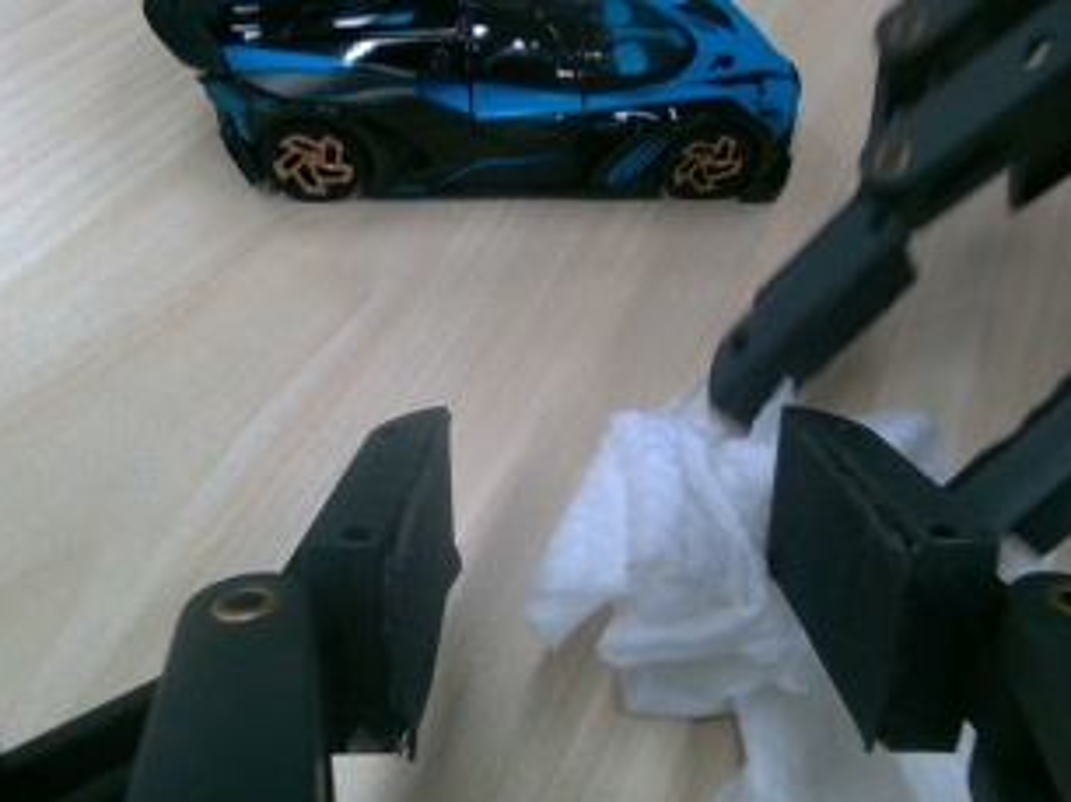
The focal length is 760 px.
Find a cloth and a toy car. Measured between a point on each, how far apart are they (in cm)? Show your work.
Cloth: pixel (659, 537), depth ≈ 9.1 cm
Toy car: pixel (407, 96), depth ≈ 15.7 cm
Gap across the image ≈ 9.1 cm
Depth gap = 15.7 - 9.1 = 6.6 cm
Total distance = √(gap across the image² + depth gap²) = √(9.1² + 6.6²) = 11.2 cm
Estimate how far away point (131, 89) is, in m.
0.184
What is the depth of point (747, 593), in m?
0.090
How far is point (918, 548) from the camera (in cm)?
6.4
